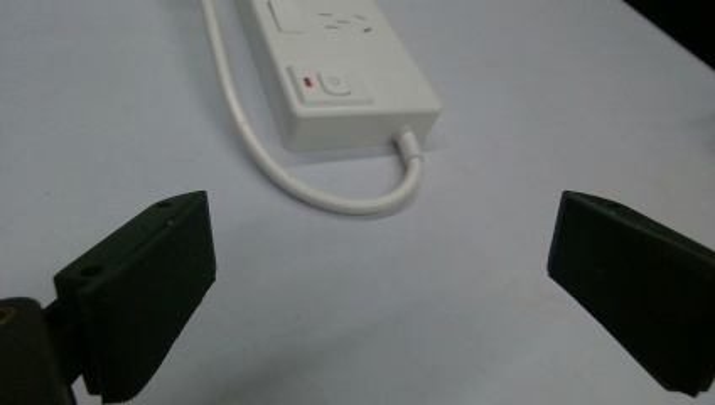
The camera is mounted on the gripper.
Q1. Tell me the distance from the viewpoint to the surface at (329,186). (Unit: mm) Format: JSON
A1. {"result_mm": 177}

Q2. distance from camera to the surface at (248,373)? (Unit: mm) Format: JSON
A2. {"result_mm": 123}

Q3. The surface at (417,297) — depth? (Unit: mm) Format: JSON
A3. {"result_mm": 157}

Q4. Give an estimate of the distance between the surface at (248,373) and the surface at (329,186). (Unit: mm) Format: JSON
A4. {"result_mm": 88}

